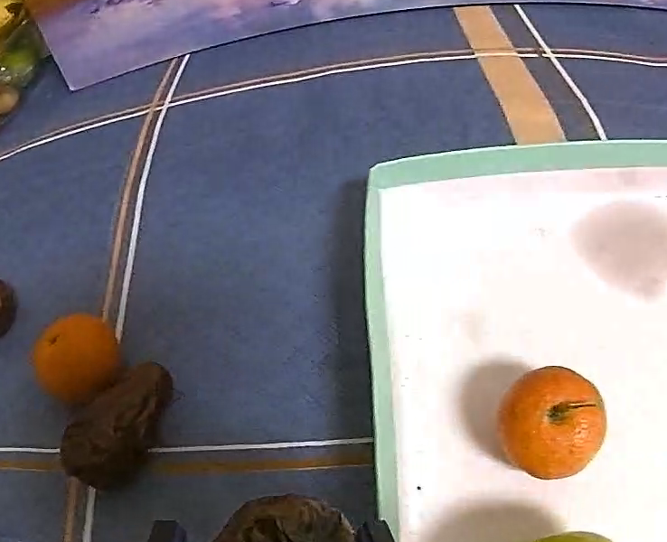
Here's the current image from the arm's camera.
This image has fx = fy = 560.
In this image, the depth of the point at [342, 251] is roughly 23.9 cm.
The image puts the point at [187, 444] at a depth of 20.0 cm.
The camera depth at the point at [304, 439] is 19.4 cm.
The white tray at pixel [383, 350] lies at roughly 18.1 cm from the camera.
